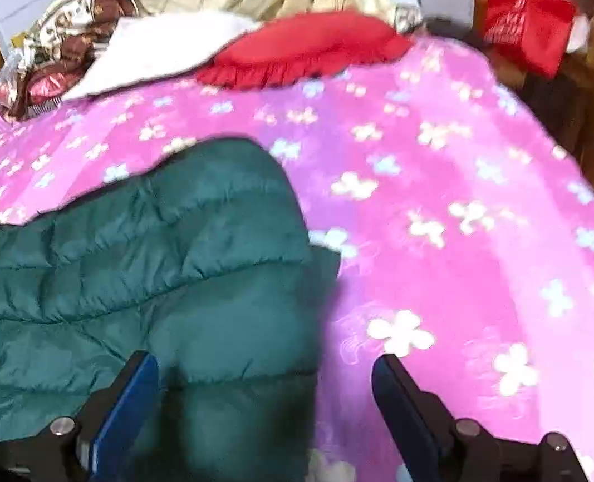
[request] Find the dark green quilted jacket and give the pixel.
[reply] 82,287
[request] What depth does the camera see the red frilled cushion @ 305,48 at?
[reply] 0.527 metres
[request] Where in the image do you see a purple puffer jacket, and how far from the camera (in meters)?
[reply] not in the image
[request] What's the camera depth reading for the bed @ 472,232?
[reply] 0.283 metres
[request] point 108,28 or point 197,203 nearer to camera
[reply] point 197,203
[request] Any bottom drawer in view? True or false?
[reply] false
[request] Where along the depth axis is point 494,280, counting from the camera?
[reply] 0.246 metres
